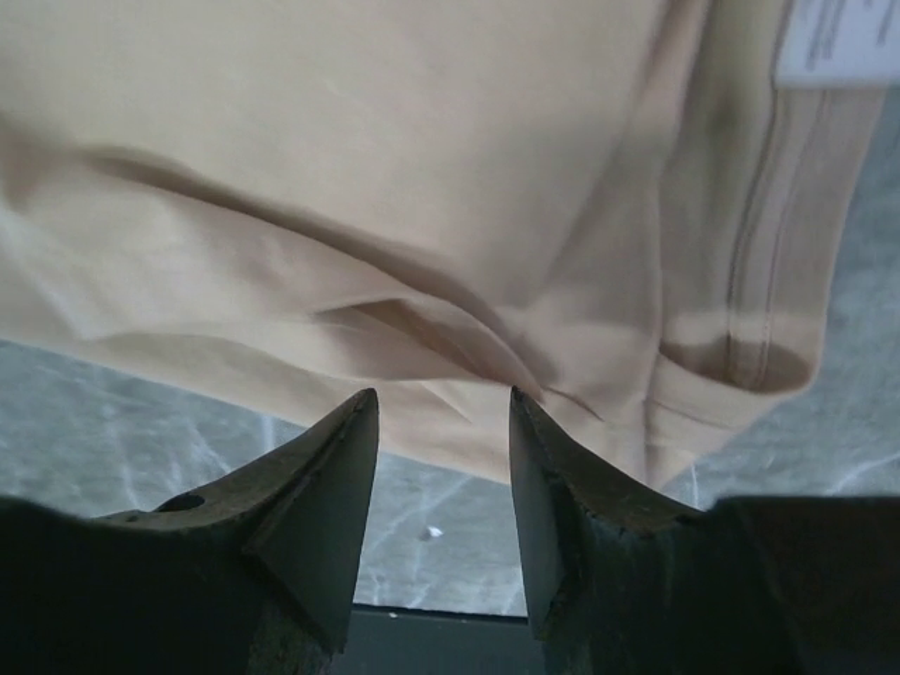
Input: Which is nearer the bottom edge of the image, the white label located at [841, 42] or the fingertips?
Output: the fingertips
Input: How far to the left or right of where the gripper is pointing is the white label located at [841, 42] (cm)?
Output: 8.7 centimetres to the right
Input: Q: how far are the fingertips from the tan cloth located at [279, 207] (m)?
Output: approximately 0.080 metres
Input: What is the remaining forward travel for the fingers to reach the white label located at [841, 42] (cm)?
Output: approximately 4.3 centimetres
